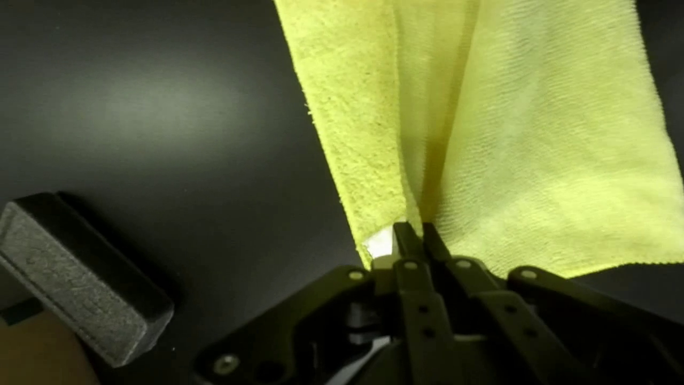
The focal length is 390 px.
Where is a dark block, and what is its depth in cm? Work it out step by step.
Position in the image: (80, 277)
Edge pixels: (49, 308), (109, 243)
Size in pixels = sqrt((109 - 49)^2 + (308 - 243)^2) = 88 px
Real size ≈ 6.1 cm
Distance from the camera = focal length * real size / size in pixels = 390 * 6.1 / 88 = 27.0 cm
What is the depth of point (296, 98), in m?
0.228
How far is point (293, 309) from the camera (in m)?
0.103
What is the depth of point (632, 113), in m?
0.177
